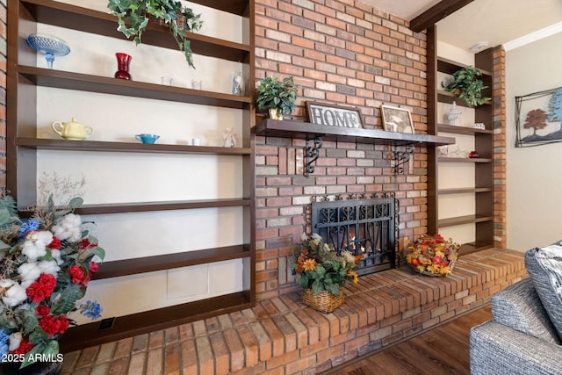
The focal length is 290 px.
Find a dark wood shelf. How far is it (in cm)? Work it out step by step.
Position in the image: (125, 147)
Opposite edges: (16, 143), (251, 152)
Span in the image = √((251 - 16)² + (152 - 143)²) = 235 px
Physical span ≈ 122.6 cm
Distance = focal length × physical span / span in the image = 290 × 122.6 / 235 = 151.3 cm
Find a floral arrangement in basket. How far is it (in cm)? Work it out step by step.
Position in the image: (322, 266)
Opposite edges: (294, 252), (356, 282)
Span in the image = √((356 - 294)² + (282 - 252)²) = 69 px
Physical span ≈ 43.5 cm
Distance = focal length × physical span / span in the image = 290 × 43.5 / 69 = 182.8 cm
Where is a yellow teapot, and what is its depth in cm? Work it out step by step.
Position in the image: (72, 130)
Opposite edges: (51, 126), (92, 133)
Span in the image = √((92 - 51)² + (133 - 126)²) = 42 px
Physical span ≈ 21.6 cm
Distance = focal length × physical span / span in the image = 290 × 21.6 / 42 = 149.1 cm
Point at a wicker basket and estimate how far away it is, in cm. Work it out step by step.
Position in the image: (321, 300)
Opposite edges: (300, 298), (342, 303)
Span in the image = √((342 - 300)² + (303 - 298)²) = 42 px
Physical span ≈ 26.0 cm
Distance = focal length × physical span / span in the image = 290 × 26.0 / 42 = 179.5 cm
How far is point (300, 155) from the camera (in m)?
2.15
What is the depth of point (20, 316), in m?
1.13
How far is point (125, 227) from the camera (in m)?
1.76
